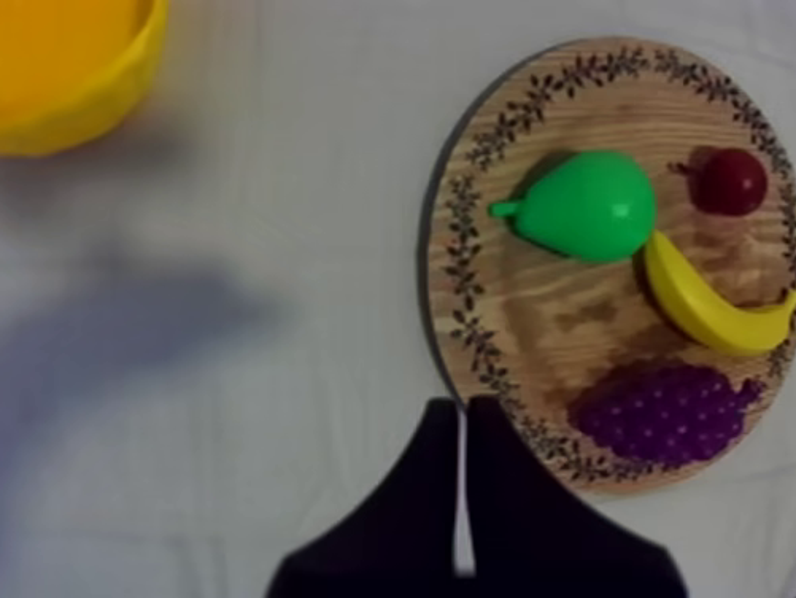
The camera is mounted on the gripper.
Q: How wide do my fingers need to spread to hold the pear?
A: 0.080 metres
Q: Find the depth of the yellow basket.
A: 0.300 metres
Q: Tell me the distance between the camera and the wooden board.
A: 0.406 metres
